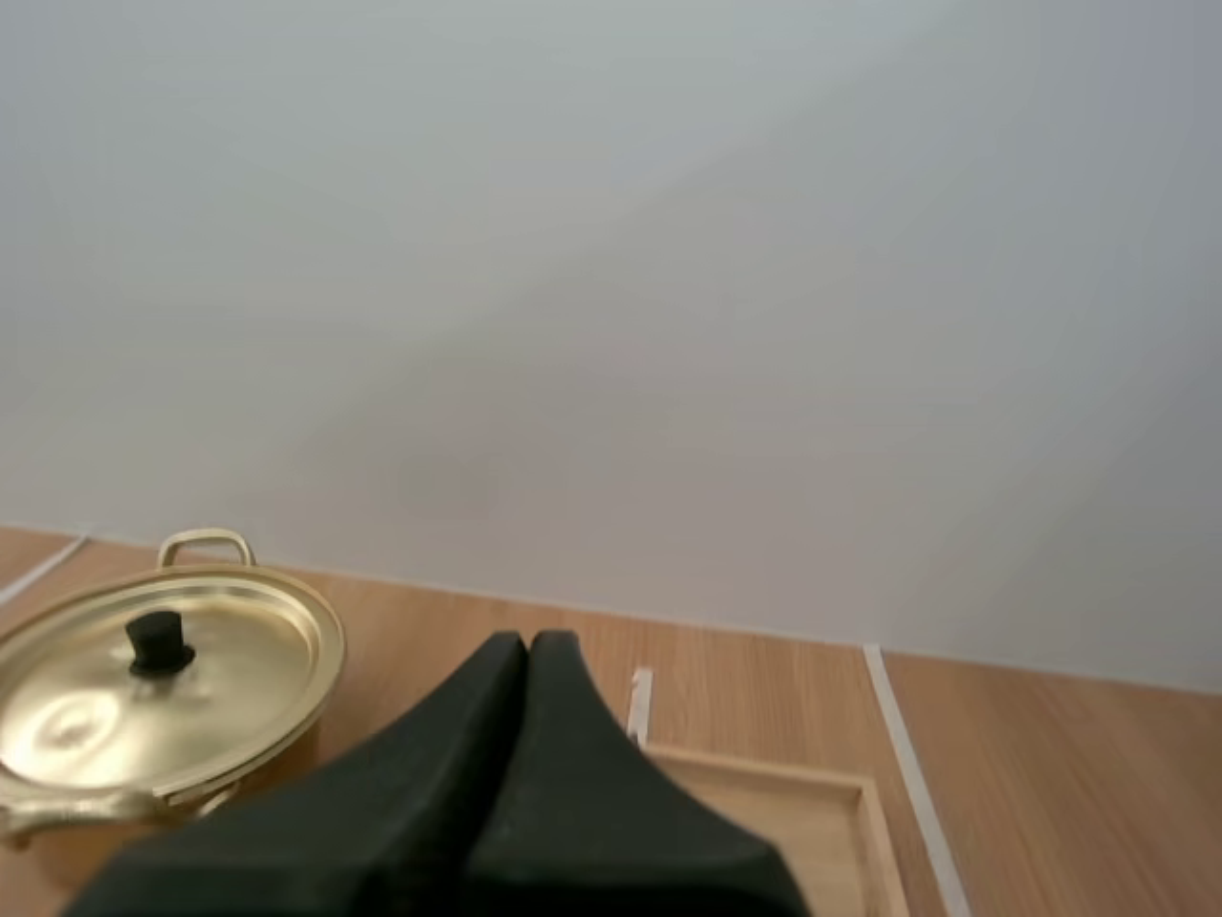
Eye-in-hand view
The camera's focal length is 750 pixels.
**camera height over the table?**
Roughly 332 millimetres.

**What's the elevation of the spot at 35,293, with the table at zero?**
Roughly 196 millimetres.

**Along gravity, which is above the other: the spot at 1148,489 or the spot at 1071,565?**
The spot at 1148,489.

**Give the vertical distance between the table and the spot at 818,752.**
Roughly 0 millimetres.

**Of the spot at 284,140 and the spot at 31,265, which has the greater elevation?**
The spot at 284,140.

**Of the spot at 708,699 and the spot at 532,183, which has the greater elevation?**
The spot at 532,183.

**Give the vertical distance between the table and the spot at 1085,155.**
Roughly 339 millimetres.

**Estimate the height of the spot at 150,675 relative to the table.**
Roughly 80 millimetres.

